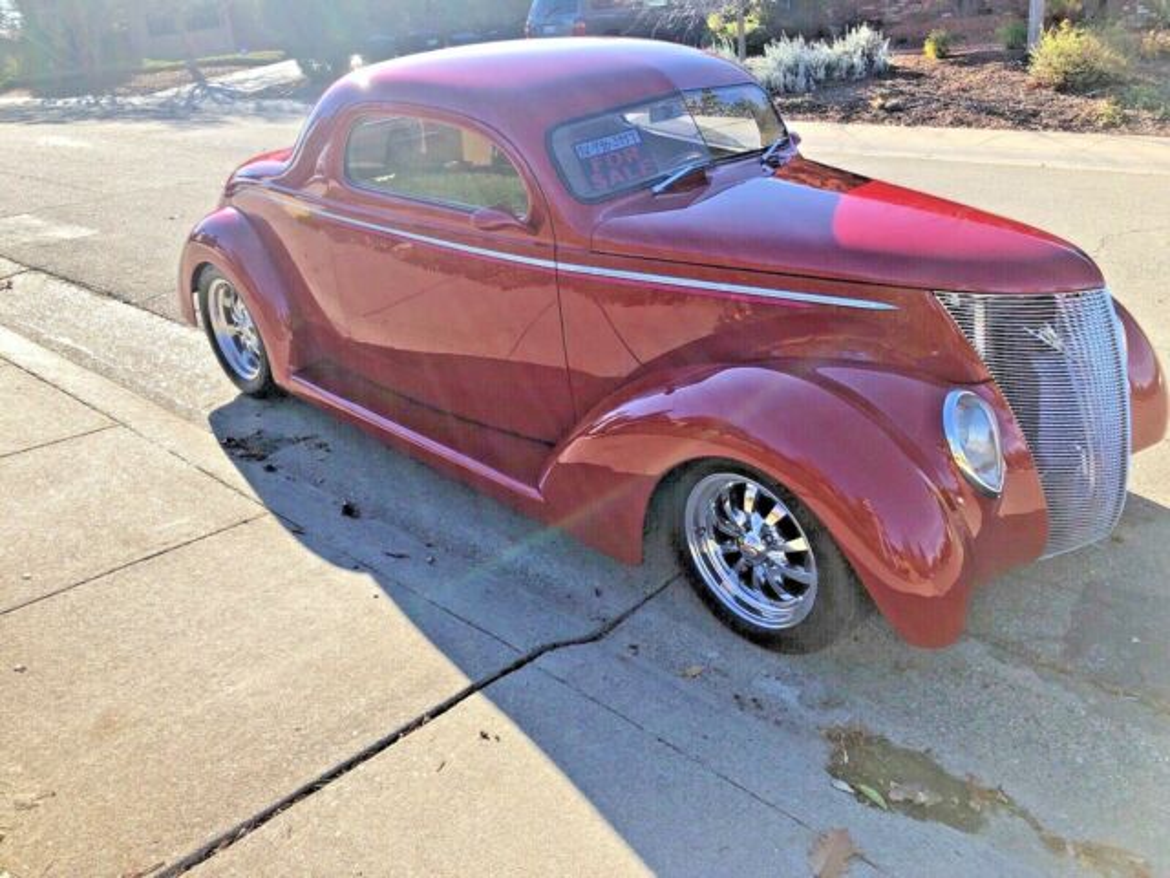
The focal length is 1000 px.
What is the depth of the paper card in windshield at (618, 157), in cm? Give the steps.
Opposite edges: (583, 172), (648, 148)
Physical size ~ 25.2 cm
Apparent size = sqrt((648 - 583)**2 + (172 - 148)**2) = 69 px
Depth = focal length * physical size / apparent size = 1000 * 25.2 / 69 = 365.2 cm
